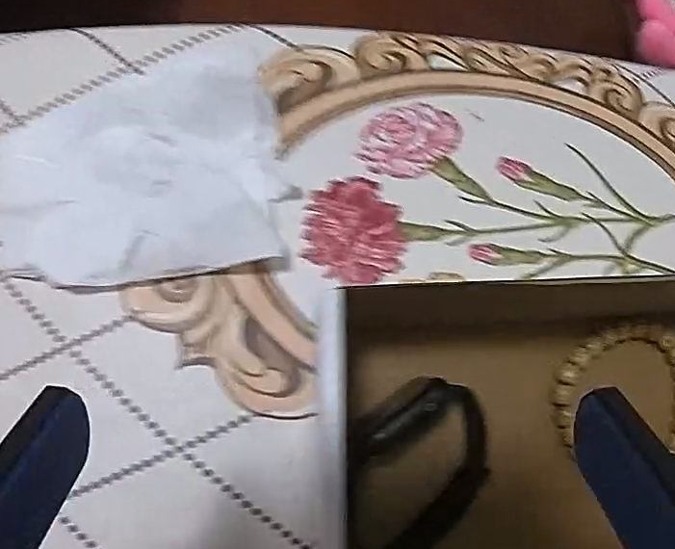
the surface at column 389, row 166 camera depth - 0.261m
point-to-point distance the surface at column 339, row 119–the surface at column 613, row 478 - 0.209m
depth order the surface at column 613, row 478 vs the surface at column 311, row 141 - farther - the surface at column 311, row 141
